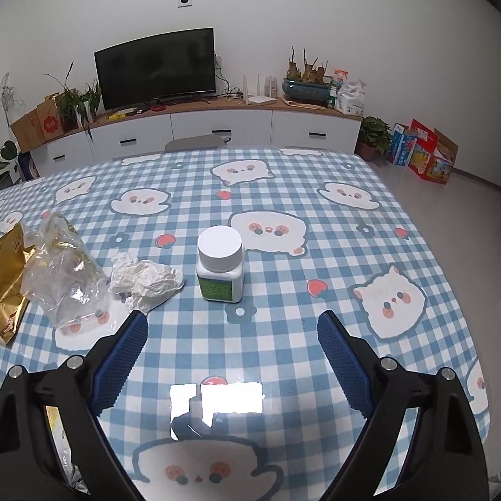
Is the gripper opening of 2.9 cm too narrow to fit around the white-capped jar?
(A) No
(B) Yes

(B)

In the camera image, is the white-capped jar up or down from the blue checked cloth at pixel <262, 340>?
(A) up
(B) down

(A)

